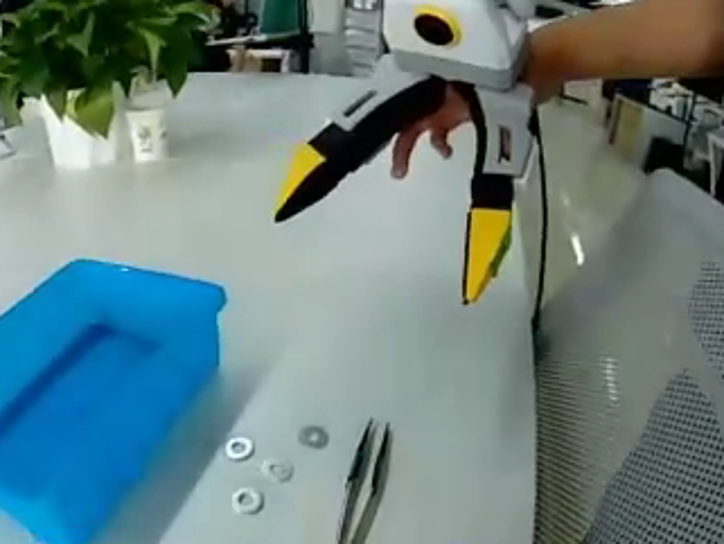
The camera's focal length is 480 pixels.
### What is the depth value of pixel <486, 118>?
0.254 m.

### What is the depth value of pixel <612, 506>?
0.211 m.

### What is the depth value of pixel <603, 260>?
0.330 m.

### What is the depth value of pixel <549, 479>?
0.267 m.

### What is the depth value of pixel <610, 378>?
0.285 m.

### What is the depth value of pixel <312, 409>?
0.259 m.

